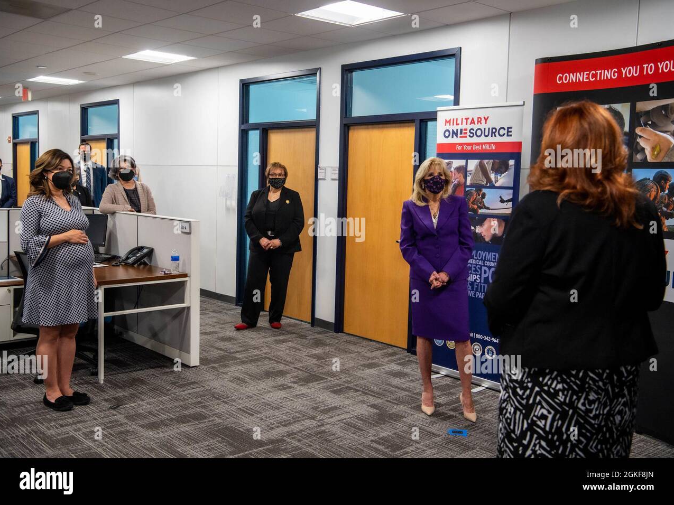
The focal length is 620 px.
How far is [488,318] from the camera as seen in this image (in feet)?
5.11

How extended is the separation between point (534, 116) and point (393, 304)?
6.60 feet

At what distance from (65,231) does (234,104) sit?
363cm

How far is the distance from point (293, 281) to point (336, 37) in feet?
7.59

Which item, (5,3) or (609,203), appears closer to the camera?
(609,203)

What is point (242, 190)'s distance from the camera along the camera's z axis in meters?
6.54

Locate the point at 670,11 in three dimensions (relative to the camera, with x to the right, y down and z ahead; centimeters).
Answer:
(179, -130, 332)

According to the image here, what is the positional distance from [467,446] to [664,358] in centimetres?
110

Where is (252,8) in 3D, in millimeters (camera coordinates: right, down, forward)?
(-597, -1726, 4359)

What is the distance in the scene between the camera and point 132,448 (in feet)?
9.74

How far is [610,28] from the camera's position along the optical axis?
3.59m

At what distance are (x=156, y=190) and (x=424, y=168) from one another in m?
5.45

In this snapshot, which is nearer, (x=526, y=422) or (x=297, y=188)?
(x=526, y=422)

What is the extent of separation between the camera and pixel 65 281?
328 centimetres

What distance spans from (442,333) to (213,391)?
1509 mm

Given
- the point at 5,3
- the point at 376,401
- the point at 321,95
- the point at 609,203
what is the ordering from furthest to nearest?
1. the point at 321,95
2. the point at 5,3
3. the point at 376,401
4. the point at 609,203

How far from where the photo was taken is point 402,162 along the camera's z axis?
4.96m

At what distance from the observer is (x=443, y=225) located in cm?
337

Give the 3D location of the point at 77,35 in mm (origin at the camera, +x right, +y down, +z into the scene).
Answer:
(-2323, -1947, 5526)

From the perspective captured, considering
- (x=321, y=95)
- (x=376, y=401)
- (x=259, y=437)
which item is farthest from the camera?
(x=321, y=95)

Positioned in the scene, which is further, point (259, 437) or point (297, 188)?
point (297, 188)

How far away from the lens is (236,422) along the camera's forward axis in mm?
3355

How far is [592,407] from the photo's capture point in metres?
1.48
